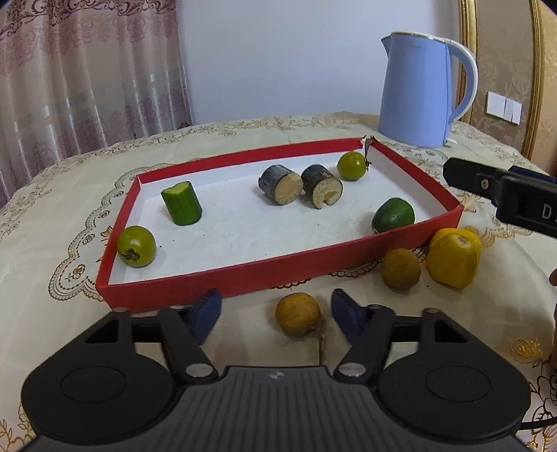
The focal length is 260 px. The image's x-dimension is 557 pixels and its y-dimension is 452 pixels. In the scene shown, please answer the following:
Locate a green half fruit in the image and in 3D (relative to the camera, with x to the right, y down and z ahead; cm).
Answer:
(393, 215), at (10.0, -1.4, 20.6)

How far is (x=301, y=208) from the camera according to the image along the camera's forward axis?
10.38 inches

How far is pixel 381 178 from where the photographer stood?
31.1 centimetres

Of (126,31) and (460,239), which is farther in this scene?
(126,31)

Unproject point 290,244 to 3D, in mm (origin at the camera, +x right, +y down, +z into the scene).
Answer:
(12, 12, 221)

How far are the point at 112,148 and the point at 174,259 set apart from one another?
49.1cm

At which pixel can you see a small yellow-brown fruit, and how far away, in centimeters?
(298, 314), 14.6 centimeters

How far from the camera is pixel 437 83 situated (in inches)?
14.25

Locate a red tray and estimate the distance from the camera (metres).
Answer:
(279, 275), 0.175 metres

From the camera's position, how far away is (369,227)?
0.235m

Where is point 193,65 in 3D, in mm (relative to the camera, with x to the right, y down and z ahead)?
(-411, -821, 1056)

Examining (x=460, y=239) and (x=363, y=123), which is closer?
(x=460, y=239)

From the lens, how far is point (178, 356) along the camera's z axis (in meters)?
0.064

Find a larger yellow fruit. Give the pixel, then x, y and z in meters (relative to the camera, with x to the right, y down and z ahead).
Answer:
[453,259], at (0.131, 0.021, 0.161)

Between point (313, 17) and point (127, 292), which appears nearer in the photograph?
point (127, 292)

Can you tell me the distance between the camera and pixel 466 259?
15.3 cm

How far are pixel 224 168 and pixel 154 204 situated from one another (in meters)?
0.095

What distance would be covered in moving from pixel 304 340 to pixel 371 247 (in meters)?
0.083

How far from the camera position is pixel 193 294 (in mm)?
165

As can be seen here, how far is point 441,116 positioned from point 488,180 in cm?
40.0

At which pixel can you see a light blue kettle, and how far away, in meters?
[416, 94], 0.386 meters

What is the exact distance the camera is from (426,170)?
33.6 centimetres
